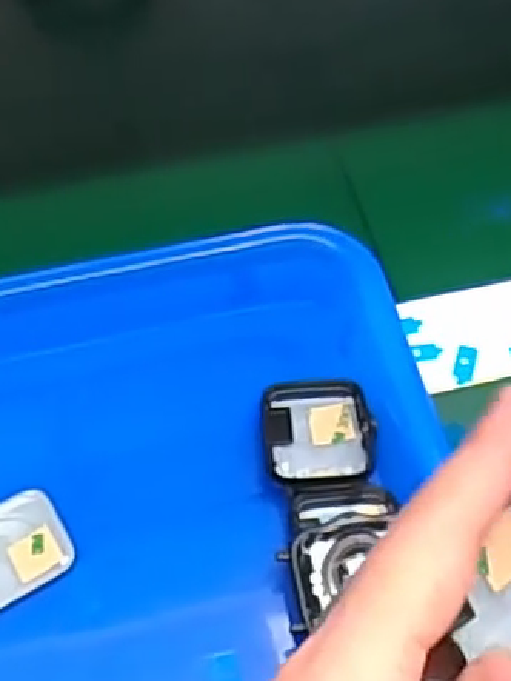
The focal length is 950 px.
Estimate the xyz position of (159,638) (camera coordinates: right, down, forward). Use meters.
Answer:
(-0.031, 0.095, 0.303)

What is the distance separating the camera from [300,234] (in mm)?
354

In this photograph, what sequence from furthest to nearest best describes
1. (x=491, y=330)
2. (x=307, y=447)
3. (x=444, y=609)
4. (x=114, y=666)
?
(x=491, y=330) > (x=307, y=447) > (x=114, y=666) > (x=444, y=609)

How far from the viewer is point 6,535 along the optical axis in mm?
318

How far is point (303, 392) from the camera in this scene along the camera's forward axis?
1.121 feet

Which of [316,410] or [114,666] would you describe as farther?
[316,410]

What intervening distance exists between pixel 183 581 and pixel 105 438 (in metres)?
0.060

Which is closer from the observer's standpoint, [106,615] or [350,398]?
[106,615]

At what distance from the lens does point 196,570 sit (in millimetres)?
314

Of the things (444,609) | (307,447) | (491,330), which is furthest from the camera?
(491,330)

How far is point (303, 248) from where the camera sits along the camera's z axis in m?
0.353

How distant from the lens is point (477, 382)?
1.165 feet

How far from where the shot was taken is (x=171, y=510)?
1.064ft

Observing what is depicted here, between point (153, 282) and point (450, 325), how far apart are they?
11.5cm

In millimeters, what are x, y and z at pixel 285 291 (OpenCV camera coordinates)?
(11, -18, 351)

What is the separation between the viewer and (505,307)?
0.368 m

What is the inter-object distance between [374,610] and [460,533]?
0.026 meters

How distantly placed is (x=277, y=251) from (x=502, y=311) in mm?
92

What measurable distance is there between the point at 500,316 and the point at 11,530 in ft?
0.648

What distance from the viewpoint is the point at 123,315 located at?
1.164 feet

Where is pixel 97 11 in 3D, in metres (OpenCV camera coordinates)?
(-0.181, -0.377, 1.082)

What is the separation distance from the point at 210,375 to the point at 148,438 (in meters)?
0.032

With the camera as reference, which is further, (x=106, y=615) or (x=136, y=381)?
(x=136, y=381)
